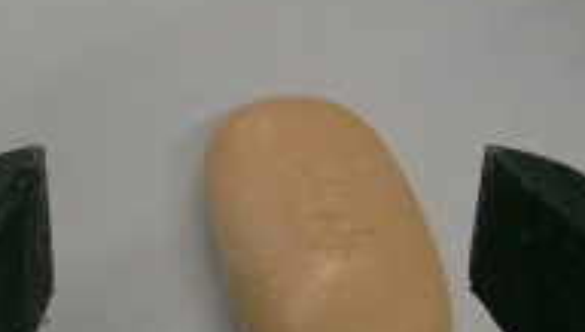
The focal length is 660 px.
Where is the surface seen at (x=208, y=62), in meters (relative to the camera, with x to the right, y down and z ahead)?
(-0.030, -0.037, 0.232)

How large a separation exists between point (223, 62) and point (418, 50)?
0.247 feet

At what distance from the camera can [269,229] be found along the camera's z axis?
0.17 meters

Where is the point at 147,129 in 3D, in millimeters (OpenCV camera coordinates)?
(-47, -12, 210)

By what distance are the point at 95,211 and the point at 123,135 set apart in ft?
0.10

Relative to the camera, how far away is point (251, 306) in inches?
6.45

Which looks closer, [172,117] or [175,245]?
[175,245]

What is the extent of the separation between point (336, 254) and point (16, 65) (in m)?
0.13

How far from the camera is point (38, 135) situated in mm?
199

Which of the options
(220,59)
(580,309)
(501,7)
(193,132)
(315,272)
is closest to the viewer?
(580,309)

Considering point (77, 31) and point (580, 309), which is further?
point (77, 31)

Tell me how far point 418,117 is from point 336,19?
2.04 inches

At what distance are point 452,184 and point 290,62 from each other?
0.07m

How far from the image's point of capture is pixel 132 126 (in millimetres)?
209

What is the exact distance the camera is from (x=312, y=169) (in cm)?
18.2

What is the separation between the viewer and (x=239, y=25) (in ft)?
0.81

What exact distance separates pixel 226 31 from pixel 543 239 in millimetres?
174

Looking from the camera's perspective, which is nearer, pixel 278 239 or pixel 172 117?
pixel 278 239

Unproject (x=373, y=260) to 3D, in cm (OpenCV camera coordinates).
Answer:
(1.9, 2.3, 17.1)

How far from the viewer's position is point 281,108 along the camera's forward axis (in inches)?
7.72

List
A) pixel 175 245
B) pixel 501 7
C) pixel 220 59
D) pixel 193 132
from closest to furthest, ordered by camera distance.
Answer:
pixel 175 245 < pixel 193 132 < pixel 220 59 < pixel 501 7

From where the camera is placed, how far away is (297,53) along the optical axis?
0.24 metres

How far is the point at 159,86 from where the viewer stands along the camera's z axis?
221 mm
